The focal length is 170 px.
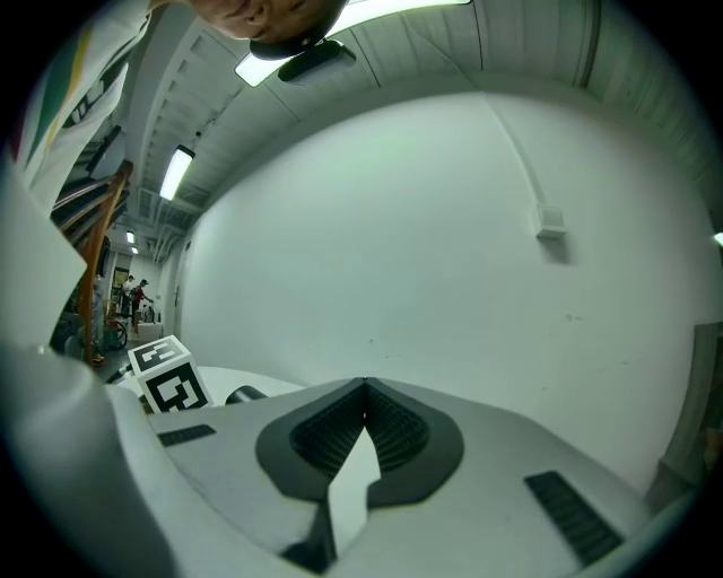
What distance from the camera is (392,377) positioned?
46.3cm

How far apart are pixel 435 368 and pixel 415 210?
1.605ft

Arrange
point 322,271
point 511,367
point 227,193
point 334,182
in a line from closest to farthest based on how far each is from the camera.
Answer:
point 511,367 < point 322,271 < point 334,182 < point 227,193

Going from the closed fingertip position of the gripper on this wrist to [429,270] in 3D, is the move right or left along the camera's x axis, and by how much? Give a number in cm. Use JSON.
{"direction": "right", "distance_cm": 20.0}

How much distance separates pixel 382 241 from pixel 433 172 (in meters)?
0.324

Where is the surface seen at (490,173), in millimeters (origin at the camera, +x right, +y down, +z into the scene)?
(430, -391, 429)

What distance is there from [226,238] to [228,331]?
0.790 metres

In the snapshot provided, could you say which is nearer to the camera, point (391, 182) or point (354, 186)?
point (391, 182)

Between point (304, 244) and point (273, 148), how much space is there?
4.219ft

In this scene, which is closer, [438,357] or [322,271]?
[438,357]

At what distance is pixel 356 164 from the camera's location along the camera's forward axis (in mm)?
680

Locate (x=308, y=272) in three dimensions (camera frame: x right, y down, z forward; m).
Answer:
(-0.219, -0.067, 0.671)

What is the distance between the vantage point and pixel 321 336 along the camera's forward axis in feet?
1.942

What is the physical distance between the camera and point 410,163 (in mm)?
564

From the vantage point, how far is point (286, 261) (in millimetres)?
748

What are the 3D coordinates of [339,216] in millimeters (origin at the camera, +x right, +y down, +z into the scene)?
(-96, -297, 658)

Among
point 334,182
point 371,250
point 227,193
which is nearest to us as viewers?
point 371,250

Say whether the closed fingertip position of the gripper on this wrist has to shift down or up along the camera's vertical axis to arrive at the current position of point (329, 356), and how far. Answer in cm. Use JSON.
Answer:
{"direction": "down", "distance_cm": 18.0}

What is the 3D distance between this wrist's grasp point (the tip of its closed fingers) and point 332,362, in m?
0.501

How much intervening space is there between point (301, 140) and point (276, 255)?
944mm

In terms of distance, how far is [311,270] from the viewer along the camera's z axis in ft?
2.190

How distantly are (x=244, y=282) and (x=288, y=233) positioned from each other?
1.394 ft

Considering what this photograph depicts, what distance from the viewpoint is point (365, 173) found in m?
0.646

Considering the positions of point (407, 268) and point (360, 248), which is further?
point (360, 248)

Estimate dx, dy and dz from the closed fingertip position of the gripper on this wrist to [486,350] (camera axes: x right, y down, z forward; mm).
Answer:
(326, 106, 267)

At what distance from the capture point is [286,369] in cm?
64.1

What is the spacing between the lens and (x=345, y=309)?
0.570 metres
